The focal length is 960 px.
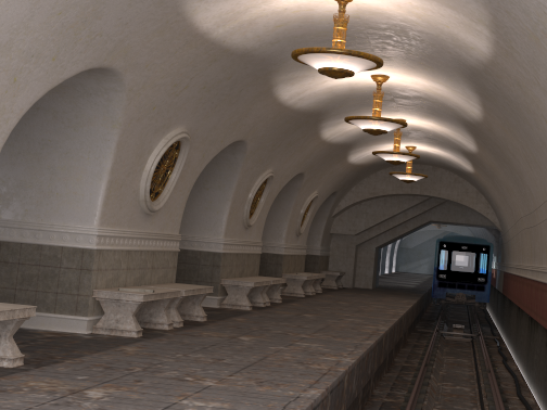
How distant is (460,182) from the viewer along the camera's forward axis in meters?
29.0

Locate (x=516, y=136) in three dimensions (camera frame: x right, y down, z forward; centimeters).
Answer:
(350, -99, 1362)

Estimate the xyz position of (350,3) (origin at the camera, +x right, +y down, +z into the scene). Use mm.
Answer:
(868, -2294, 10859)

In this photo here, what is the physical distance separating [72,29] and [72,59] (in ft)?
1.51

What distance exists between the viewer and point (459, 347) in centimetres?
2578

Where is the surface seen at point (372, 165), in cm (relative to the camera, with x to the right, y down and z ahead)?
(286, -114, 2756)

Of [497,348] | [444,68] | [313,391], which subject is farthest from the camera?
[497,348]

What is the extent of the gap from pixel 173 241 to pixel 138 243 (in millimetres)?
1535

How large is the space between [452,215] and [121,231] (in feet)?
67.8

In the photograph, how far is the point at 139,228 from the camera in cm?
1292

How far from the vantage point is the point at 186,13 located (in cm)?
1005

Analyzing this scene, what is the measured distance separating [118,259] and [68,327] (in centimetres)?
116

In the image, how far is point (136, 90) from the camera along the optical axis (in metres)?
10.9

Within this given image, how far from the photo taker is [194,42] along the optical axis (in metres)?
11.0

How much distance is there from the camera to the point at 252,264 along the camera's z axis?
19.9 meters

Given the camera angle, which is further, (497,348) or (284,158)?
(497,348)

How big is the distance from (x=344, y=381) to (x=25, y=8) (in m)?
4.76

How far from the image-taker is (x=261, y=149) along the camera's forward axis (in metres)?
17.2

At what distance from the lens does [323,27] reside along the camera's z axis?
1200 cm

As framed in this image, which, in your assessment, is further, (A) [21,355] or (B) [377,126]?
(B) [377,126]

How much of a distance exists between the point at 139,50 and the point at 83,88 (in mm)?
993

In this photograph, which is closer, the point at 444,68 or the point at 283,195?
the point at 444,68

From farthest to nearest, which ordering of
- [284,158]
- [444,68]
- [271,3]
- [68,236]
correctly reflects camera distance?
[284,158] → [444,68] → [68,236] → [271,3]
